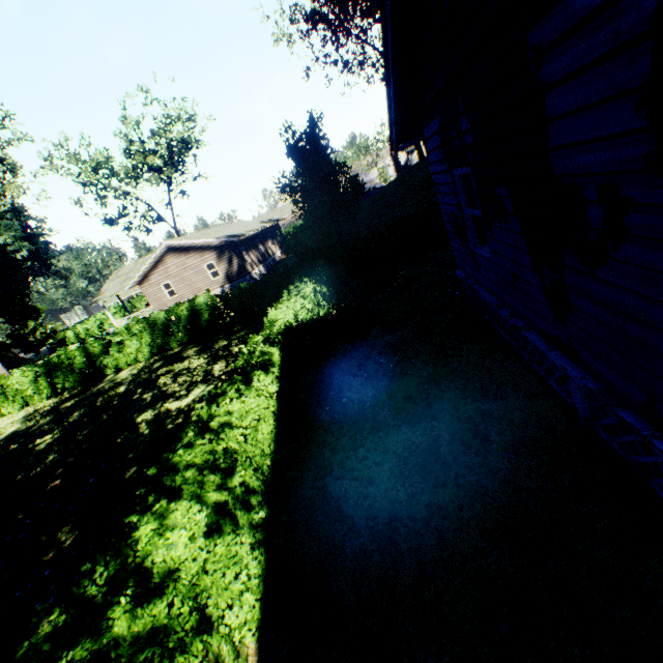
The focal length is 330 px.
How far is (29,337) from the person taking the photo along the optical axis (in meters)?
56.6

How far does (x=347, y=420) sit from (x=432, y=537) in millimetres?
2963

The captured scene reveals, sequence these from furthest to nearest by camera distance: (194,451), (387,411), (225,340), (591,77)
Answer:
(225,340)
(387,411)
(194,451)
(591,77)

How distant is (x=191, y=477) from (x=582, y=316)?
465 centimetres

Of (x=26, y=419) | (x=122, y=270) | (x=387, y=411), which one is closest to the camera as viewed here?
(x=387, y=411)

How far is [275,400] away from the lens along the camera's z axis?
5.98 metres

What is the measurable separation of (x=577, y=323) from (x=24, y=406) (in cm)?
3196

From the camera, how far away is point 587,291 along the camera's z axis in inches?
126

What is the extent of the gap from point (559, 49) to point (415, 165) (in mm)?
35414

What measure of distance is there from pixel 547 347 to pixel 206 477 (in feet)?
15.3

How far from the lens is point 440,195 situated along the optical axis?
7781 mm

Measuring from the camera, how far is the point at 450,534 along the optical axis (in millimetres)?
3920

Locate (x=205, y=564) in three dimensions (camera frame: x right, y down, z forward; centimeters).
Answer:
(-132, 244, 348)

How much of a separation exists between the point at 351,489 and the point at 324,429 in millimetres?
1707

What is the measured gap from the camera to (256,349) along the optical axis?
7.57 metres

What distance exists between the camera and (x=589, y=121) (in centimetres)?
240

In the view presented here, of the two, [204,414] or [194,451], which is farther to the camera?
[204,414]

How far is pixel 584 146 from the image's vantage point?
2.54 metres

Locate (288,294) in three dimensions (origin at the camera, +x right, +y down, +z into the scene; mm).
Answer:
(-1500, -1283, 11562)

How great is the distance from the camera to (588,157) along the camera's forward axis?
2541 millimetres

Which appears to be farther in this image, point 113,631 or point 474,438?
point 474,438

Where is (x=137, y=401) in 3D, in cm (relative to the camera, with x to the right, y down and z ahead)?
(-803, 289, 1370)

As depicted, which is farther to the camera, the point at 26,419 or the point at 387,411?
the point at 26,419
